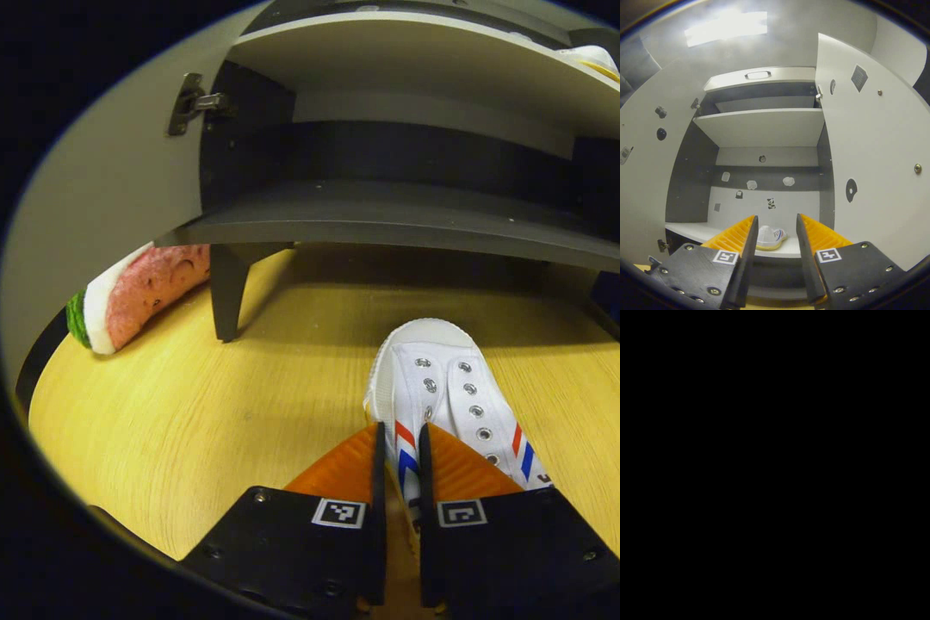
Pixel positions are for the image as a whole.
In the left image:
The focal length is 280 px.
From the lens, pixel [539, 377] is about 0.180 m away.
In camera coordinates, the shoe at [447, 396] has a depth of 0.136 m.
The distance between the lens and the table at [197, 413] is 0.209 m.
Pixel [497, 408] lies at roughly 0.122 m from the camera.
